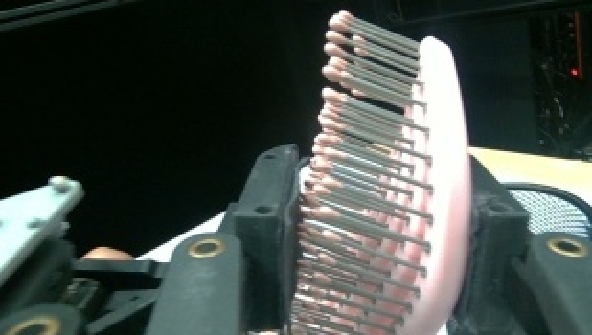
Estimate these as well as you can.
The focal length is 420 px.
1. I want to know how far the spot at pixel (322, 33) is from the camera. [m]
I'd say 1.403 meters.
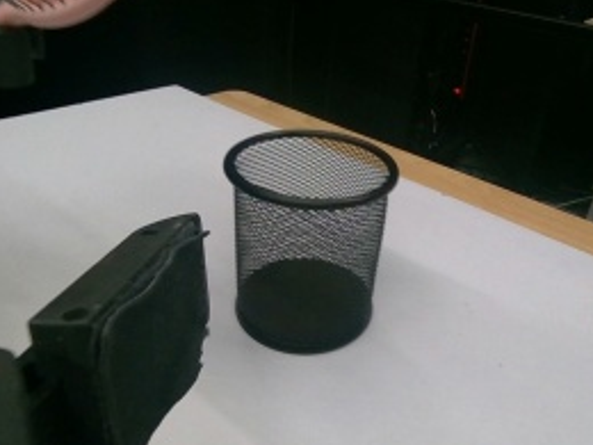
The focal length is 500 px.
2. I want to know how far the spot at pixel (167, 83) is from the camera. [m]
I'd say 1.432 meters.
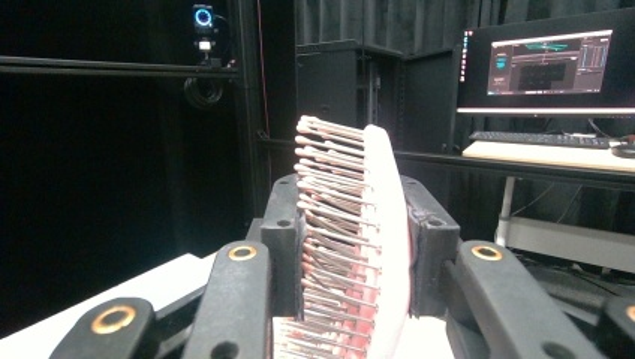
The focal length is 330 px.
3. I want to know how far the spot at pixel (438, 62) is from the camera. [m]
I'd say 1.459 meters.
